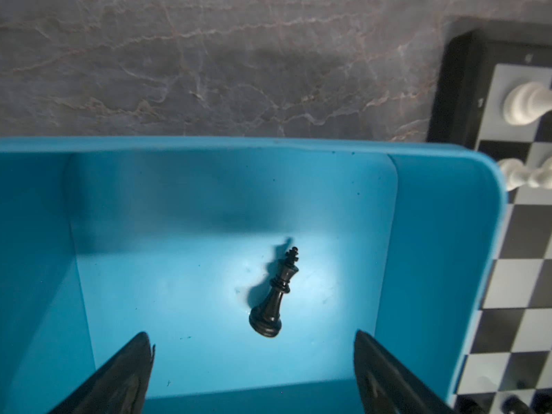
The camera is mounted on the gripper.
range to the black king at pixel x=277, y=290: 5 inches.
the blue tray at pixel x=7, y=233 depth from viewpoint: 3 inches.
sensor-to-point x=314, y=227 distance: 5 inches.
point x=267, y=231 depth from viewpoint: 5 inches.
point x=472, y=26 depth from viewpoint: 5 inches.
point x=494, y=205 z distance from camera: 4 inches.
